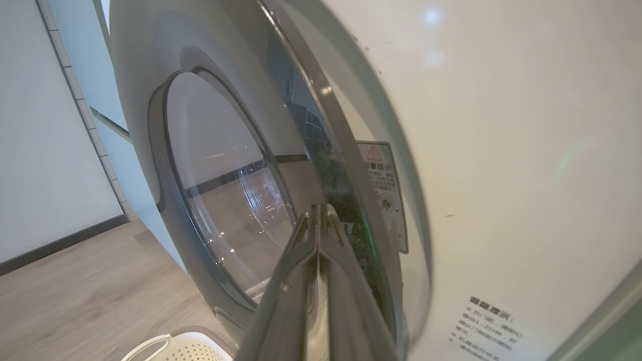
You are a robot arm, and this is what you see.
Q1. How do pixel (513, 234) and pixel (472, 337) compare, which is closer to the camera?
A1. Looking at pixel (513, 234) and pixel (472, 337), what sits nearer the lens is pixel (513, 234).

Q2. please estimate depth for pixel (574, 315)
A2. From the viewpoint of this photo, pixel (574, 315) is 96 mm away.

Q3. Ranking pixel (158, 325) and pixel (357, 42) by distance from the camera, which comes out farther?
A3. Ranking pixel (158, 325) and pixel (357, 42) by depth, the farther comes out as pixel (158, 325).

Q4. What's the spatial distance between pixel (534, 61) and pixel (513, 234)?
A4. The real-world distance between pixel (534, 61) and pixel (513, 234) is approximately 66 mm.

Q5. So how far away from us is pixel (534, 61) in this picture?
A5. Relative to the camera, pixel (534, 61) sits at a depth of 72 mm.

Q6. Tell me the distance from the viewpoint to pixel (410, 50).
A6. The estimated depth of pixel (410, 50) from the camera is 93 mm.

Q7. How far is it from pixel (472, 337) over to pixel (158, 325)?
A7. The straight-line distance between pixel (472, 337) and pixel (158, 325) is 774 mm.

